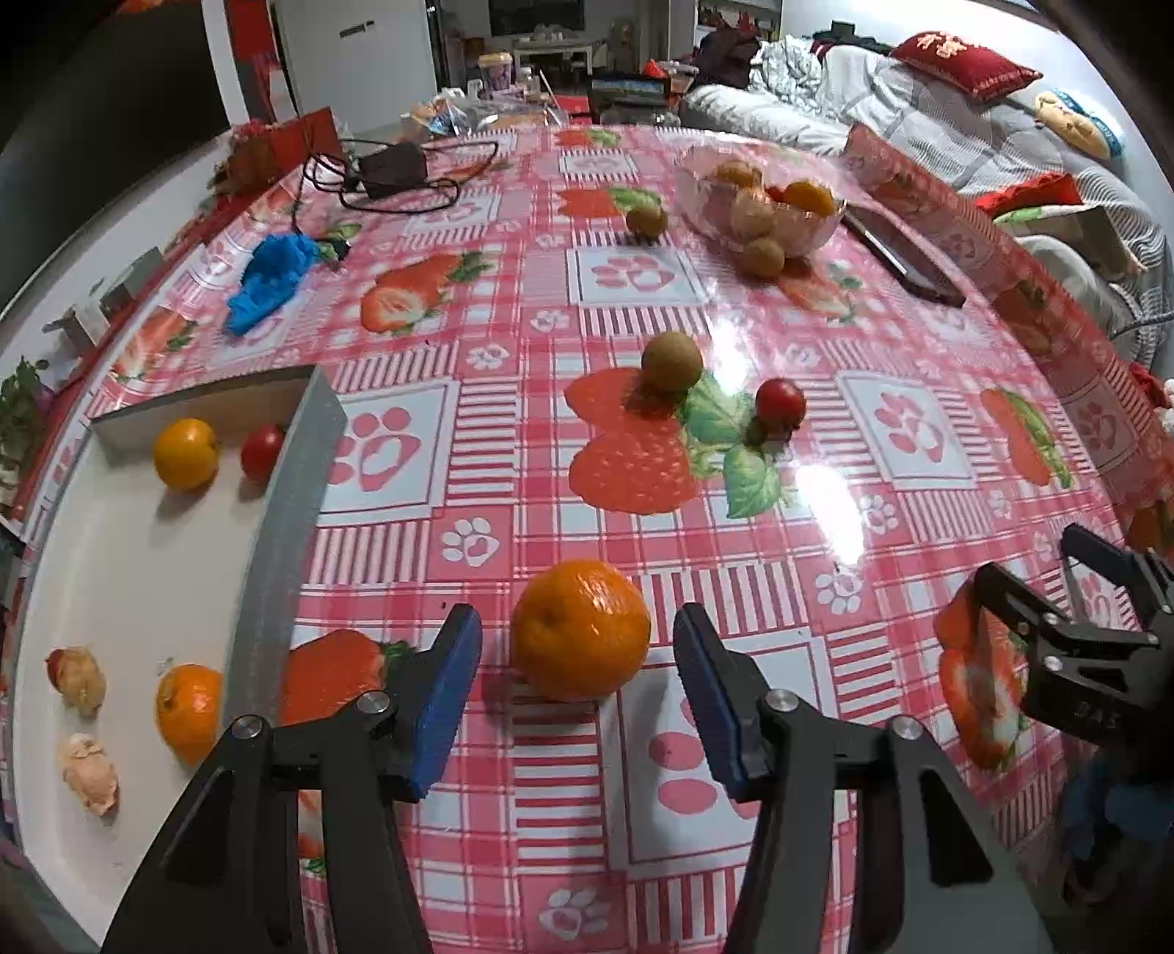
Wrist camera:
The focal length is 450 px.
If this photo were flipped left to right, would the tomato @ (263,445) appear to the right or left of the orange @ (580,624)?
right
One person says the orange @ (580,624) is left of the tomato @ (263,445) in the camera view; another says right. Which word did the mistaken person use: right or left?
left
